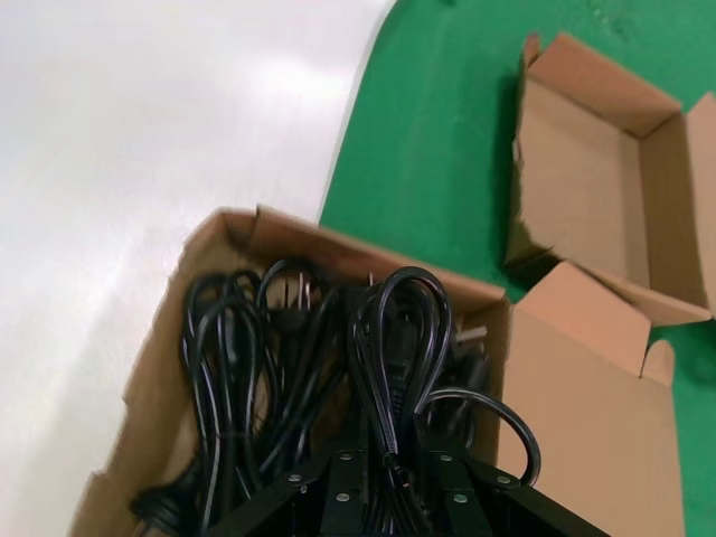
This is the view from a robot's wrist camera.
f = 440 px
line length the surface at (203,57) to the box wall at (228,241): 16 cm
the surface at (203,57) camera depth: 35 cm
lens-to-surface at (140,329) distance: 27 cm
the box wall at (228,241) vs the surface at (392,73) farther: the surface at (392,73)
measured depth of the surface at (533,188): 43 cm
